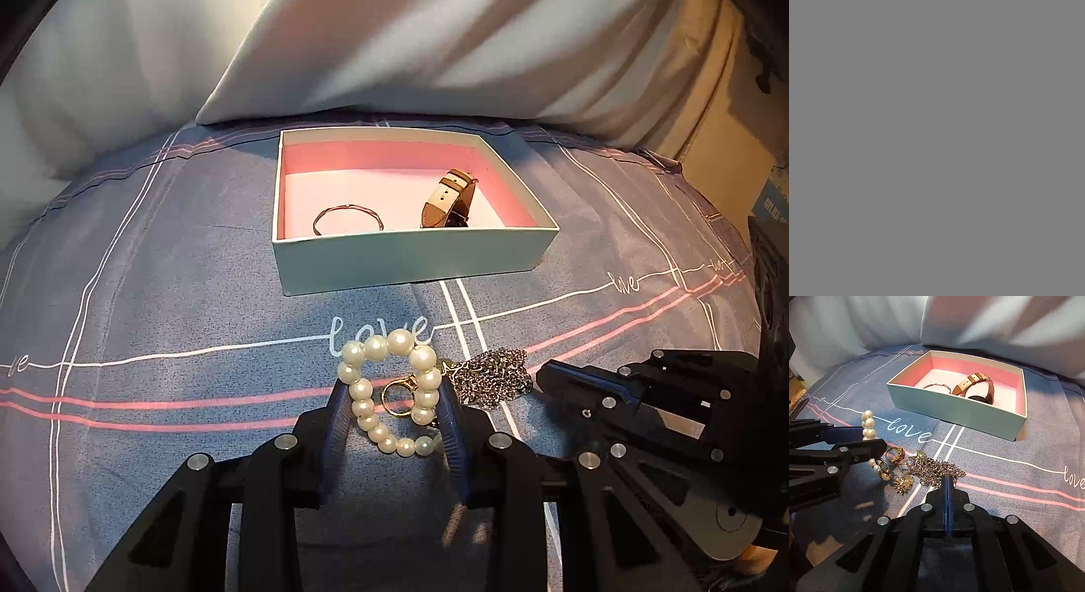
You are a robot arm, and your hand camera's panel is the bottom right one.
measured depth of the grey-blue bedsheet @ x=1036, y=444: 0.157 m.
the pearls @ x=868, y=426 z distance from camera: 0.118 m.
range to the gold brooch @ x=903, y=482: 0.148 m.
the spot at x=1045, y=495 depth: 0.114 m.
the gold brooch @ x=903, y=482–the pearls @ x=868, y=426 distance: 0.071 m.
